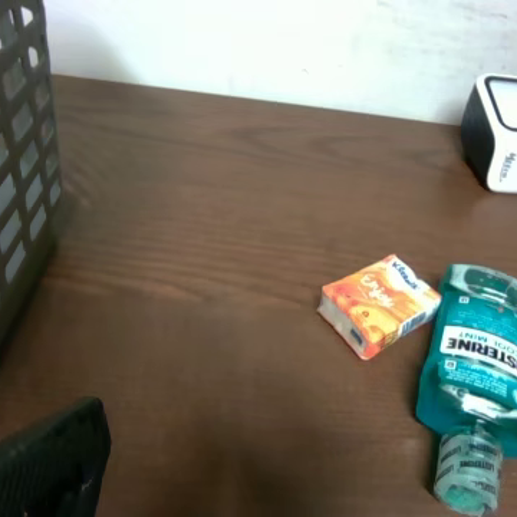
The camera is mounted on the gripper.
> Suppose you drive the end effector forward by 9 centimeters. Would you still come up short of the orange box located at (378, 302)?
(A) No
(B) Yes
(B) Yes
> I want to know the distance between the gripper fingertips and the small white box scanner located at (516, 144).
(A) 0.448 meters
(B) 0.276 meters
(A) 0.448 meters
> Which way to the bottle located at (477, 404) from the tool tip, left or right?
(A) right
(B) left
(A) right
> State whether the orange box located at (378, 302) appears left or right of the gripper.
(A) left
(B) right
(B) right
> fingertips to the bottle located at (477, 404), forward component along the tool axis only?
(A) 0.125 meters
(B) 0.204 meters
(A) 0.125 meters
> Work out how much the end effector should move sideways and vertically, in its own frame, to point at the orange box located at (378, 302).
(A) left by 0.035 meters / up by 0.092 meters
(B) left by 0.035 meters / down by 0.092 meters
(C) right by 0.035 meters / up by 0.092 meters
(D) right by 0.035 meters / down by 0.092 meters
(D) right by 0.035 meters / down by 0.092 meters
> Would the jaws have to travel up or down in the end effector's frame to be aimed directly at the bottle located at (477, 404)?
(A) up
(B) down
(B) down
